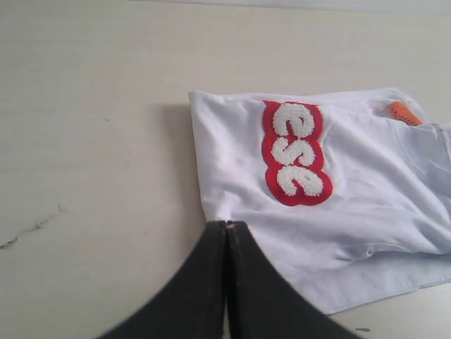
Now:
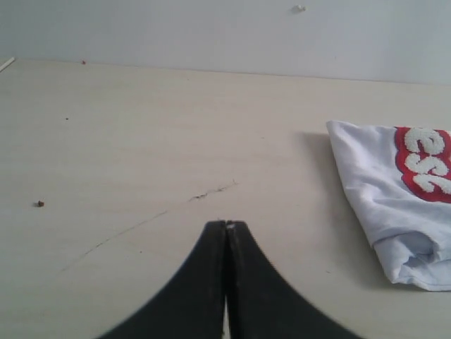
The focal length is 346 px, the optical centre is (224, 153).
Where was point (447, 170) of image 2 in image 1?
[314, 157]
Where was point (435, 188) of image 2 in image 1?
[297, 190]
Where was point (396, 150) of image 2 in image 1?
[263, 135]
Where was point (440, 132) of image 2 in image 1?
[311, 109]
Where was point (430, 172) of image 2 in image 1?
[296, 162]
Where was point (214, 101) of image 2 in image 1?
[38, 55]
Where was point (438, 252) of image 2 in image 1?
hidden
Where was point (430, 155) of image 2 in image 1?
[298, 138]
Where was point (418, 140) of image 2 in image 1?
[288, 121]
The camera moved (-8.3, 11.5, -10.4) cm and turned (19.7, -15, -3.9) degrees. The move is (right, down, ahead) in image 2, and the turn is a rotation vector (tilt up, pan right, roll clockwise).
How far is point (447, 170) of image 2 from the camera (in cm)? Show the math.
Same point in image 1: (314, 157)
Lens distortion: small
Without the rotation = (314, 157) rotated by (-19.7, 15, 3.9) degrees = (428, 301)
Shift in y = 301 − 170 = 131 px
Pixels from centre = 301 − 153 = 148 px
Depth = (focal length × move down − pixels from centre × move ahead) / shift = (346 × 11.5 − 148 × (-10.4)) / 131 = (3979 − (-1539.2)) / 131 = 5518.2 / 131 = 42.1 cm
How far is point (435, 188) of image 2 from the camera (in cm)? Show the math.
Same point in image 1: (297, 190)
Lens distortion: small
Without the rotation = (297, 190) rotated by (-19.7, 15, 3.9) degrees = (408, 342)
Shift in y = 342 − 188 = 154 px
Pixels from centre = 342 − 153 = 189 px
Depth = (focal length × move down − pixels from centre × move ahead) / shift = (346 × 11.5 − 189 × (-10.4)) / 154 = (3979 − (-1965.6)) / 154 = 5944.6 / 154 = 38.6 cm
